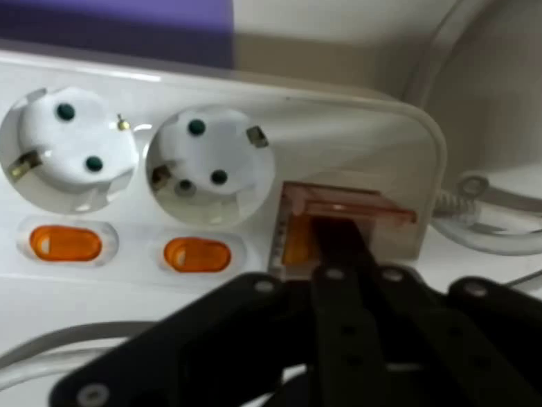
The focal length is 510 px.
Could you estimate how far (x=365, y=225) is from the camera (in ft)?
0.528

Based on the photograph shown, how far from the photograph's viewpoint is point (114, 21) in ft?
0.561

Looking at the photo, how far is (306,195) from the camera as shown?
159 mm

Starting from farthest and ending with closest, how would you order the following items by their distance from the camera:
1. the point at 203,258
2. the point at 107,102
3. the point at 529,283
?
1. the point at 529,283
2. the point at 203,258
3. the point at 107,102

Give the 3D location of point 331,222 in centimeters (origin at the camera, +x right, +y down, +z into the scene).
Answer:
(1.9, 0.6, 16.3)

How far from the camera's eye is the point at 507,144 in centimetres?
20.9

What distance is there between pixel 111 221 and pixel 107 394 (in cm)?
8.2

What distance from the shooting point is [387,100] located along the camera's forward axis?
156 mm

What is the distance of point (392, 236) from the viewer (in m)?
0.163

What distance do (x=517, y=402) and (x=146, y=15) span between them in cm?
15.5

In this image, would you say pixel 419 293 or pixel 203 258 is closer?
pixel 419 293

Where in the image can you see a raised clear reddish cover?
(346,199)

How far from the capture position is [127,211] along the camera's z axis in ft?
0.518

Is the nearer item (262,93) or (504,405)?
(504,405)

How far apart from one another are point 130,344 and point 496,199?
16.7cm

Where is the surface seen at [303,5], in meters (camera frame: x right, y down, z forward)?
(0.011, -0.070, 0.179)

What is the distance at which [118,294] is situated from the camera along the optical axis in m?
0.210

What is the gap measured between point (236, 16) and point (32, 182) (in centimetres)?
8.9
